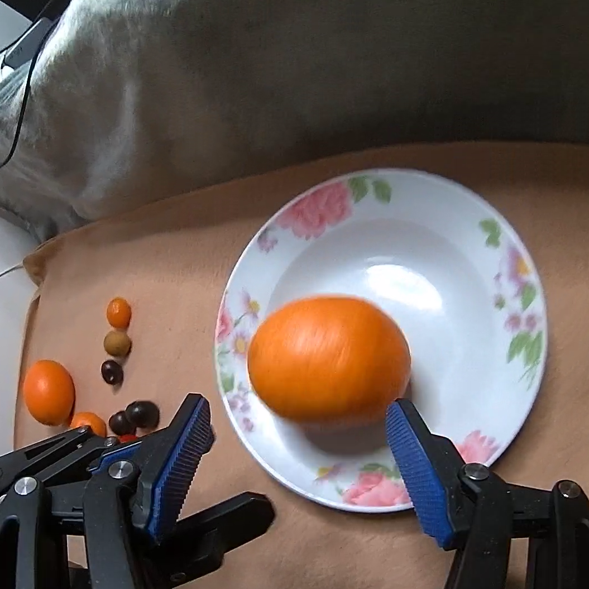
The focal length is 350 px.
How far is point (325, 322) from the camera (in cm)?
12.8
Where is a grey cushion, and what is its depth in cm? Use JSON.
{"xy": [293, 56], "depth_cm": 13.2}
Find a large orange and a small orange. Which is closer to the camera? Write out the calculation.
Large orange: at (329, 359), depth ≈ 12.3 cm
Small orange: at (48, 392), depth ≈ 29.5 cm
Depths: 12.3 < 29.5
Answer: large orange
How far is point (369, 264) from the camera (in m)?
0.19
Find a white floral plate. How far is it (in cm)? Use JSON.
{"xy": [472, 252], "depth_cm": 15.7}
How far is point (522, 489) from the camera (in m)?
0.07
